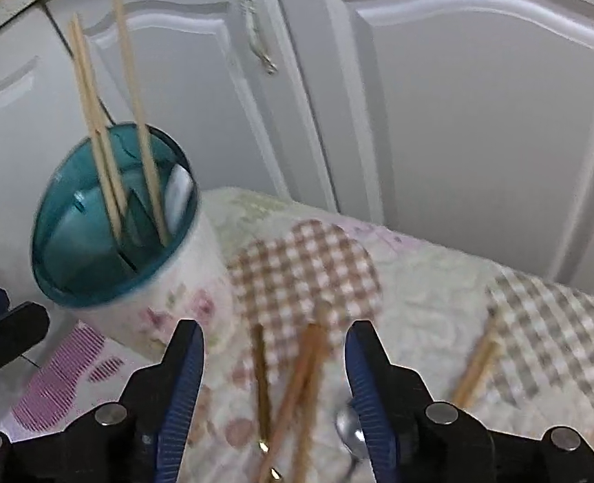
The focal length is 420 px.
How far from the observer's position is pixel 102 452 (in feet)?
0.216

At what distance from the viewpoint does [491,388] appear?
0.236 metres

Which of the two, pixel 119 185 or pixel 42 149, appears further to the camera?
pixel 42 149

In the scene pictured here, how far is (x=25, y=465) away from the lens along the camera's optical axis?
6.4cm

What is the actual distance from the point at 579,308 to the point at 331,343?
7.07 inches

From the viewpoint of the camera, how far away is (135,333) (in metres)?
0.236

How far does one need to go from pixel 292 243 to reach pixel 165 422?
0.273 meters

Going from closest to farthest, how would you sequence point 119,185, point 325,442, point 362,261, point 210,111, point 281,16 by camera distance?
point 325,442 → point 119,185 → point 362,261 → point 281,16 → point 210,111

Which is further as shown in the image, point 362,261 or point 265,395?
point 362,261

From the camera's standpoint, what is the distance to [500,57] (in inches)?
13.92

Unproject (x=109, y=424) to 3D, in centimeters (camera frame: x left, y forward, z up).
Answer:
(3.7, 7.4, -3.7)

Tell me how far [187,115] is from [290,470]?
56.6 cm

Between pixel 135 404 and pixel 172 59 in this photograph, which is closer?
pixel 135 404

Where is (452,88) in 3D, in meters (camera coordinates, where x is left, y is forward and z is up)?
(-0.168, 0.411, 0.160)

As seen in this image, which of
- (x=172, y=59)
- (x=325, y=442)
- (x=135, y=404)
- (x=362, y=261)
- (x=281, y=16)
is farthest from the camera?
(x=172, y=59)

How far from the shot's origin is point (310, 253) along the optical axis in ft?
1.108

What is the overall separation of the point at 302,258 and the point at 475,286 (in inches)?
5.36

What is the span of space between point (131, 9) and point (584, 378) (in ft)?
2.143

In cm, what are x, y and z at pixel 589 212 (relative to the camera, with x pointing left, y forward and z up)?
(-36.7, 43.8, 3.2)

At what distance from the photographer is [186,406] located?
95 mm

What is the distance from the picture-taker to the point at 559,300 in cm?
25.6

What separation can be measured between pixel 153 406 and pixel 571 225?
1.805ft

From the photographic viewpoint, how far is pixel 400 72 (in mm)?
426
